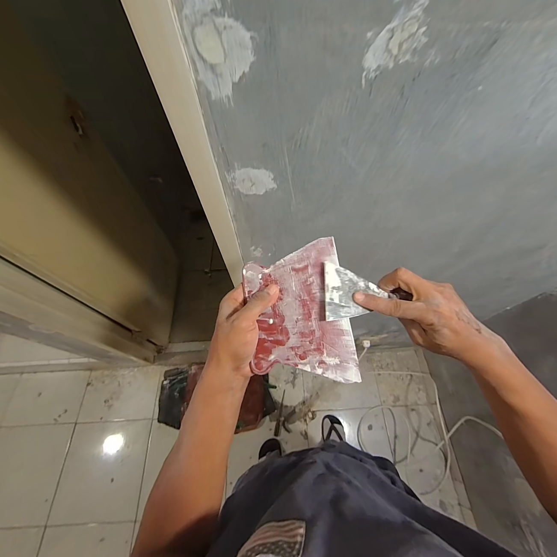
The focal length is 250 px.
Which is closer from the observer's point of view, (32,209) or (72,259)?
(32,209)

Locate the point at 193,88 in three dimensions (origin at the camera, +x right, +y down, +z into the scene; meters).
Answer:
(-0.086, -0.193, 0.256)

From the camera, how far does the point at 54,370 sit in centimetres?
145.6

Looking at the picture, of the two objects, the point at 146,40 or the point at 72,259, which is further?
the point at 72,259

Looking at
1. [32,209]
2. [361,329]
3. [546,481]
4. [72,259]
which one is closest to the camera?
[546,481]

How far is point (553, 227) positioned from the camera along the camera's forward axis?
1.567ft

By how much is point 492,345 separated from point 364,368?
123.7 cm

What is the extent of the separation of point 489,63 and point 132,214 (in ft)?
4.242

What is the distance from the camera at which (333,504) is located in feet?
1.036

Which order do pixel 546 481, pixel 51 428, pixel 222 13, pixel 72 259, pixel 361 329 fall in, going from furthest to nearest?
1. pixel 51 428
2. pixel 361 329
3. pixel 72 259
4. pixel 546 481
5. pixel 222 13

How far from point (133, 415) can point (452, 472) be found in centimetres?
163.0

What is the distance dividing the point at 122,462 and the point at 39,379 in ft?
2.250

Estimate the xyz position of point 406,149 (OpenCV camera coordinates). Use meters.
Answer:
(0.162, -0.163, 0.320)

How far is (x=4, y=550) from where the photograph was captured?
108.1 cm

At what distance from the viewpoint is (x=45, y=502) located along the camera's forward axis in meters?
1.163

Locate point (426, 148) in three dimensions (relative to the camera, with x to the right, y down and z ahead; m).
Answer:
(0.186, -0.164, 0.317)

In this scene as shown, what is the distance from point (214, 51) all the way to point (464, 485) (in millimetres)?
1682

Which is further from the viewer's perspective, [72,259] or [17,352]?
[17,352]

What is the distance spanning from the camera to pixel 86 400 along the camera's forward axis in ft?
4.578

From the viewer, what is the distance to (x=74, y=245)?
2.923ft

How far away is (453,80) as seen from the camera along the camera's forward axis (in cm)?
25.3

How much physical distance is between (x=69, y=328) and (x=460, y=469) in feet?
5.608

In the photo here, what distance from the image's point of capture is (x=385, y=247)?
504mm
